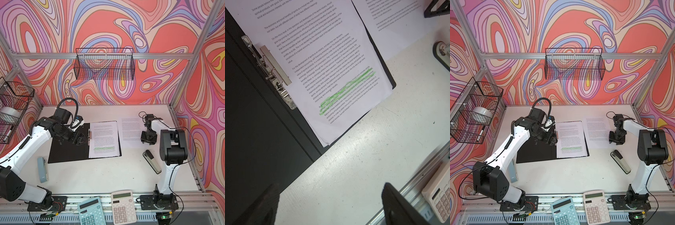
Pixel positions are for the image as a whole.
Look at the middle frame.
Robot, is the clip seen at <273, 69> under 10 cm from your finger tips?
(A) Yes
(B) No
B
